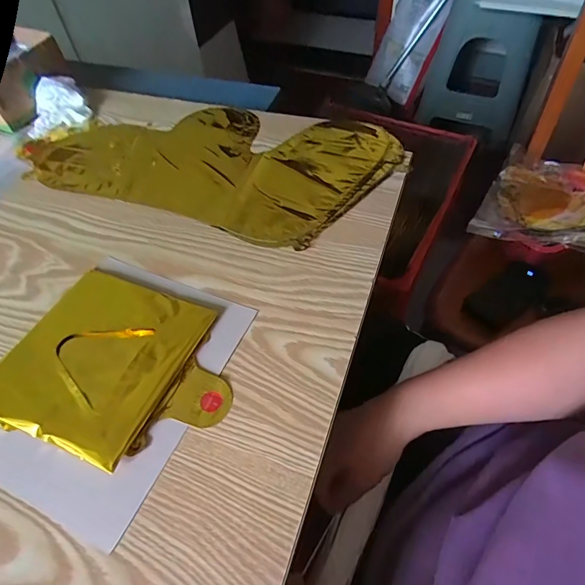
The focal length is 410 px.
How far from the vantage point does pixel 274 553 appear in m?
0.246

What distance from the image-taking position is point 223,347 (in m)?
0.331

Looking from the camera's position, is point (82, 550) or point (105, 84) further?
point (105, 84)

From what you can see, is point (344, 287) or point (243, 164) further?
point (243, 164)

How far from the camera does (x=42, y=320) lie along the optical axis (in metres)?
0.361

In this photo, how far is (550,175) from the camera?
2.703 ft

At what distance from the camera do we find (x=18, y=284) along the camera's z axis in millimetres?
390

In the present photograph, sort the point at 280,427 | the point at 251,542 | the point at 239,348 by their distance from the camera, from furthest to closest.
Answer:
the point at 239,348 > the point at 280,427 > the point at 251,542

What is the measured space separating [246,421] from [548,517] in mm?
196

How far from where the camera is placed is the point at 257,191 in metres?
0.436

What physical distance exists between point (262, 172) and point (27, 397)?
306 mm

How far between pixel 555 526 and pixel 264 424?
0.184m

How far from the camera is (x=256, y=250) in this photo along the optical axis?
39.5 centimetres

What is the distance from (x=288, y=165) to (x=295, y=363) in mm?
245

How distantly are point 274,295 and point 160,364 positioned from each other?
109 millimetres

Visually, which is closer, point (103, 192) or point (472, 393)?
point (472, 393)

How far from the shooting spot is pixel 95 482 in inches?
10.81

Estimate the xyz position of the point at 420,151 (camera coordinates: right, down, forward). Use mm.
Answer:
(310, -341, 999)

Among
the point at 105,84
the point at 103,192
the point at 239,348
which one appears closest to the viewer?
the point at 239,348

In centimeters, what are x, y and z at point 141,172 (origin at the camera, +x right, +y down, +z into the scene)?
(-17.3, -13.7, 47.3)

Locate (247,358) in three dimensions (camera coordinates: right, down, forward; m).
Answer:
(-0.035, 0.052, 0.326)

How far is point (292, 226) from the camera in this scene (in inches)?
16.06

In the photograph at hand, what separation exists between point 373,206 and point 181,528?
32.0cm
